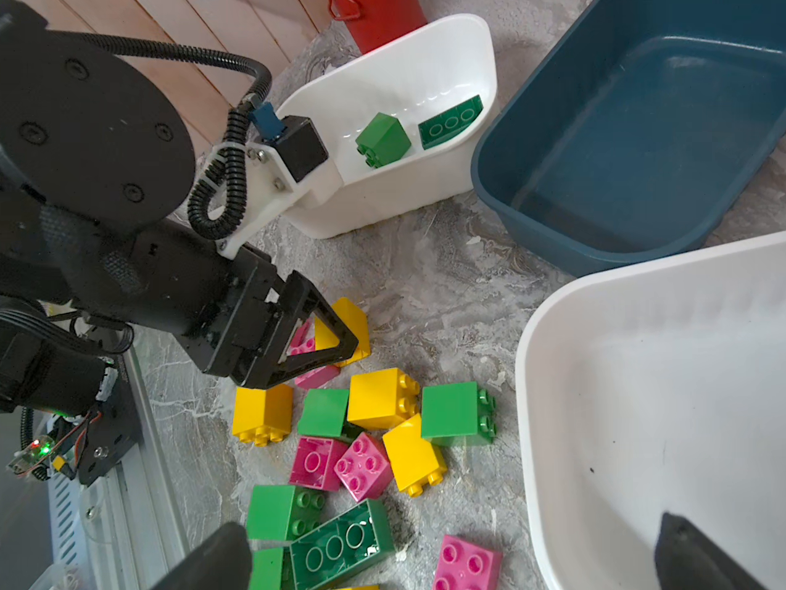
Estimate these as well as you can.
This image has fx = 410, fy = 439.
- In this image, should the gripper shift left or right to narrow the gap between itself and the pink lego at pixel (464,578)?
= right
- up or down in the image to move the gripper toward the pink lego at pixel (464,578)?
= down
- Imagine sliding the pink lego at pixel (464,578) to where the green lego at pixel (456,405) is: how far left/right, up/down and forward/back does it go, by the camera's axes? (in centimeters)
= left: 0.4, up: 8.4, forward: 3.1
